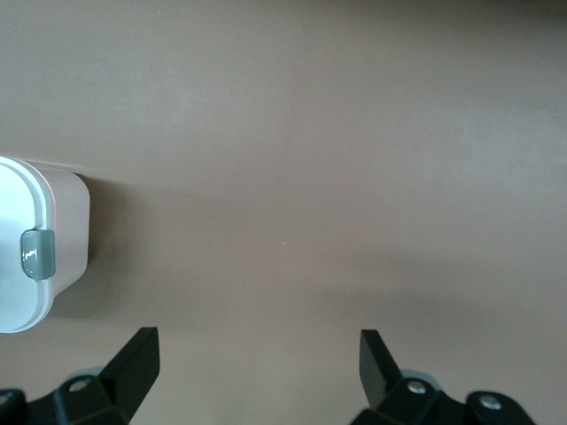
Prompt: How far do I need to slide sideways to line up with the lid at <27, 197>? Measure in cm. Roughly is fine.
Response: Left 32 cm.

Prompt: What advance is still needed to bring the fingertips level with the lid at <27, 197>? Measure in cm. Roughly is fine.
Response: Roughly 28 cm.

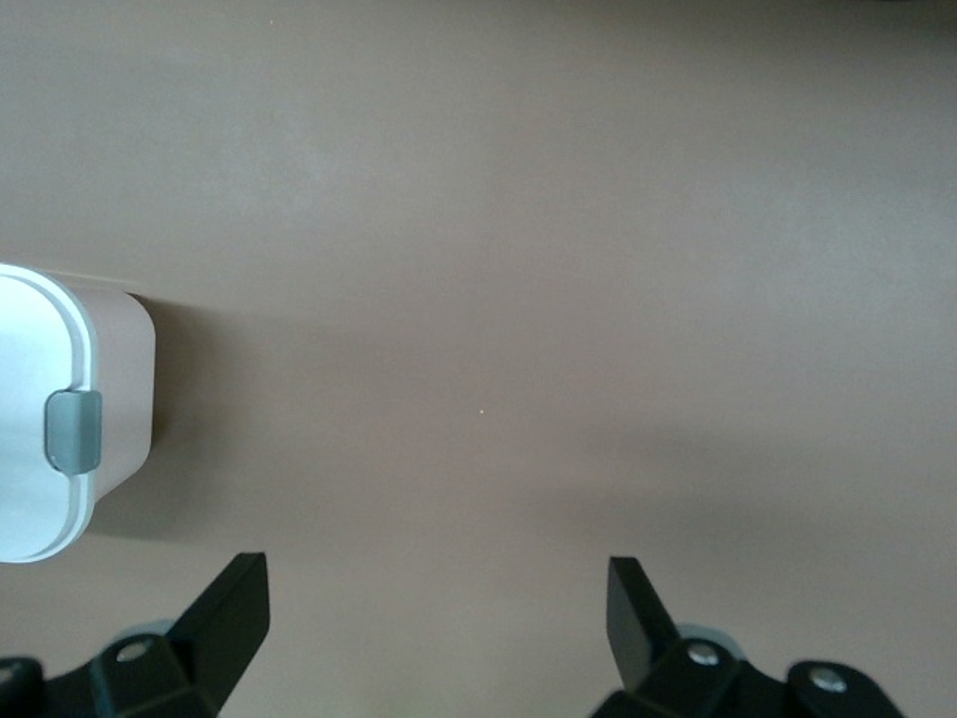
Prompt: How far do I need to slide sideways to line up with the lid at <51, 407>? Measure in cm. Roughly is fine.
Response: Left 32 cm.

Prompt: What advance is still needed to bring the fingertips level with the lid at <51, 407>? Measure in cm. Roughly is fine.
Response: Roughly 28 cm.

